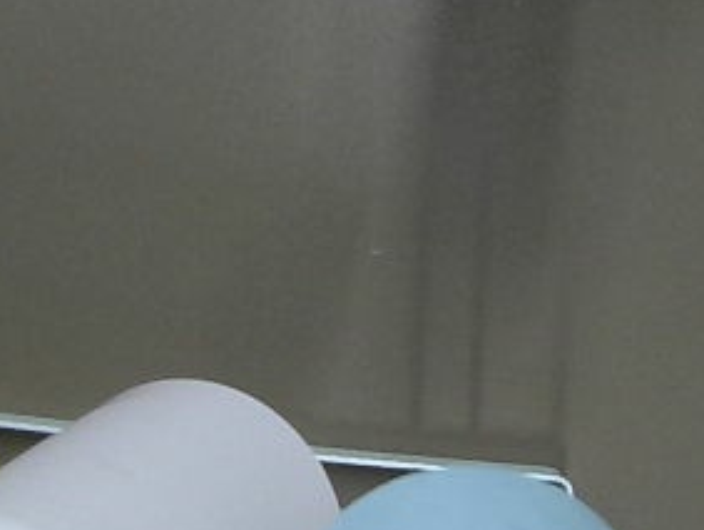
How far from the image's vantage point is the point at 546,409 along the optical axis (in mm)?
351

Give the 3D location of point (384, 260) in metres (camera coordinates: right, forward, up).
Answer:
(0.010, 0.351, 0.002)

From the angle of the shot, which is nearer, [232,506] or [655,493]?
[232,506]

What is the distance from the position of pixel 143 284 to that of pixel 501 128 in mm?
119

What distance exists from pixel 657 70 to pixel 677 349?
0.086 meters

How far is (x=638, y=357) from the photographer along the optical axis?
0.350 metres

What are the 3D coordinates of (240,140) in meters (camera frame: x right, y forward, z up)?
(-0.034, 0.352, 0.038)

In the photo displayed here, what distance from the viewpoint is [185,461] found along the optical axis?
0.234 m

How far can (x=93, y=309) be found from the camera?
353 millimetres

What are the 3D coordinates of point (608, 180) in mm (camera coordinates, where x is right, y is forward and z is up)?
(79, 350, 26)

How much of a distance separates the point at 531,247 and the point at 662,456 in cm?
7.4

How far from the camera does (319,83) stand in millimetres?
352

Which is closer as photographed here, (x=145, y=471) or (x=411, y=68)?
(x=145, y=471)

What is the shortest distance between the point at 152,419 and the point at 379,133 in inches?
5.46

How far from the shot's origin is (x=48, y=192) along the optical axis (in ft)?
1.158

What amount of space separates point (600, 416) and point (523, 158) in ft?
0.269

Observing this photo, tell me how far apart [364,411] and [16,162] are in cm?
12.9

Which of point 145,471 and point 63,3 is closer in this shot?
point 145,471

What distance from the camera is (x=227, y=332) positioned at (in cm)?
35.2

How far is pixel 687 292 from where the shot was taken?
0.350m

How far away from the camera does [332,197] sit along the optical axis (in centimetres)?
35.2
